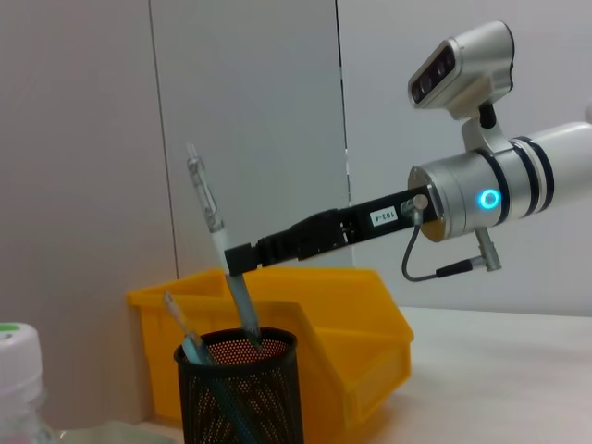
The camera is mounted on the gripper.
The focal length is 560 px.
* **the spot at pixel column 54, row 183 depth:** 45cm.
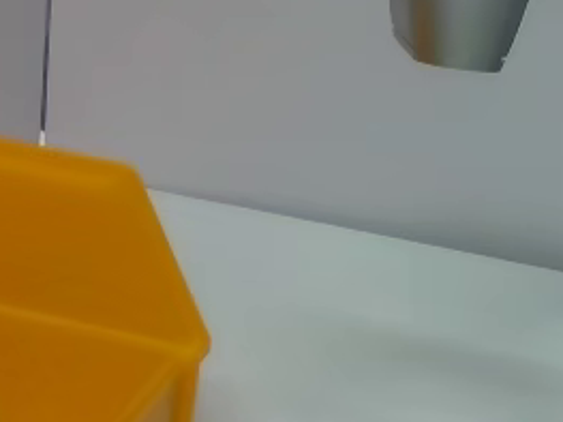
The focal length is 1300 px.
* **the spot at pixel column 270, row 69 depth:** 79cm.
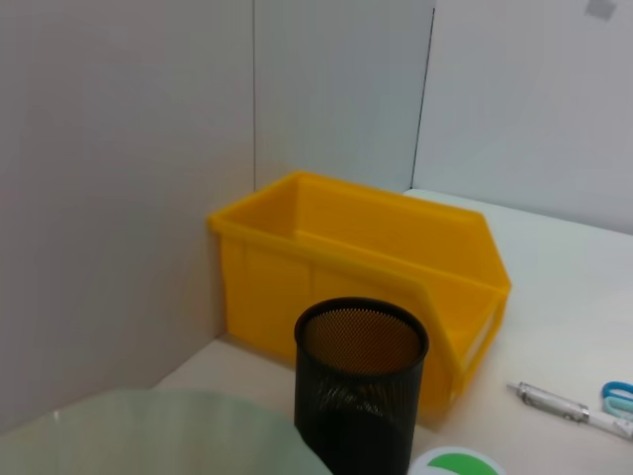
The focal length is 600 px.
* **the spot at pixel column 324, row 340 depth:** 41cm.
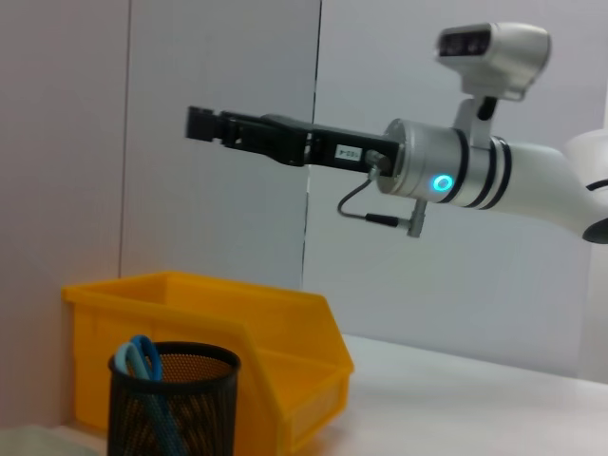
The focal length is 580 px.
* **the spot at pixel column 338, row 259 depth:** 89cm.
